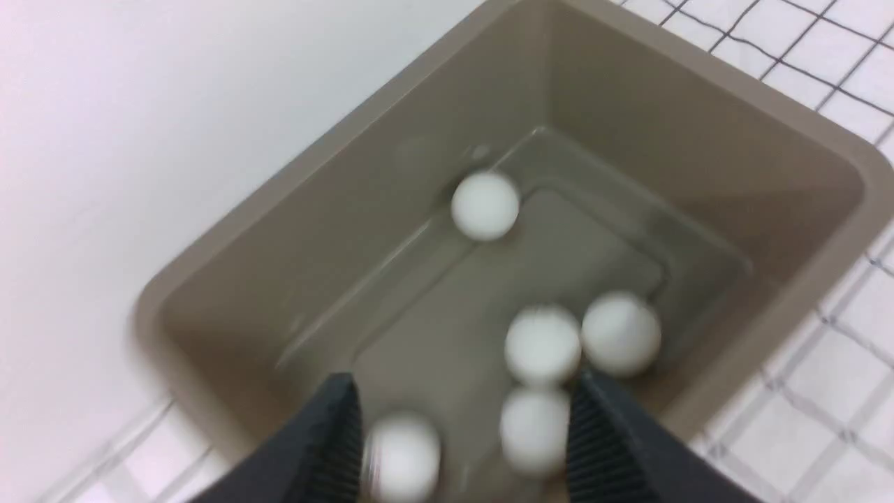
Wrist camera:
**Question:** open gripper how much for the plain ball at (622,327)? A rough figure will do.
**Answer:** 4 centimeters

**Question:** How far does the camera sit from the plain ball at (622,327)?
[1] 20 centimeters [2] 31 centimeters
**Answer:** [2]

